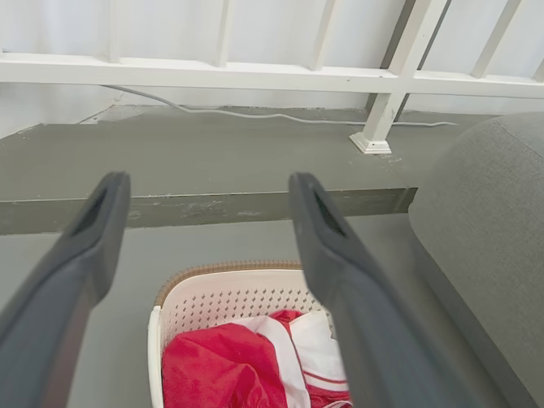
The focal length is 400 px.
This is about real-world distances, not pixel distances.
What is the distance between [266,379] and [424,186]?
0.41 meters

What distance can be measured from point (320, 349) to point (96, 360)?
306mm

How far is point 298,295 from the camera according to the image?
1.948 ft

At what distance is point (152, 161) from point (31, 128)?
0.28 m

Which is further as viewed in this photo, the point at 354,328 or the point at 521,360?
the point at 521,360

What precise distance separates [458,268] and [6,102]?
833 mm

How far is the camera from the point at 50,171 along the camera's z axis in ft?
2.24

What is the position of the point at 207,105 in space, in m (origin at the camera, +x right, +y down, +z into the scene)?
(-0.160, -0.250, 0.979)

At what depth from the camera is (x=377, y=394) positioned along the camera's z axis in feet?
0.23

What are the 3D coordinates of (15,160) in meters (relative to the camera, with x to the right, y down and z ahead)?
(-0.485, -0.079, 0.678)

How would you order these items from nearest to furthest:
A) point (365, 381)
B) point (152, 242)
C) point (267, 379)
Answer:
1. point (365, 381)
2. point (267, 379)
3. point (152, 242)

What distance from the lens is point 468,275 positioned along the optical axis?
630mm

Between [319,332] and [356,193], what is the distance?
346 mm

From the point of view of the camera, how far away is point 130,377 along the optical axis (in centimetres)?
52.9

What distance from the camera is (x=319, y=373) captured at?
556 millimetres

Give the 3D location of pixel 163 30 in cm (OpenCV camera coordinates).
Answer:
(-24.6, -40.4, 86.4)

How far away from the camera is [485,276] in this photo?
1.978 feet

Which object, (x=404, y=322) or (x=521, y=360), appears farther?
(x=521, y=360)

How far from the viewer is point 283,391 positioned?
518 mm

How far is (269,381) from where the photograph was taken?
51.3 cm

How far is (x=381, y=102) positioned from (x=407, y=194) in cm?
21.1

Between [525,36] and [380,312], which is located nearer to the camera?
[380,312]

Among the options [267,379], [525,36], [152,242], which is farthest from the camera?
[525,36]
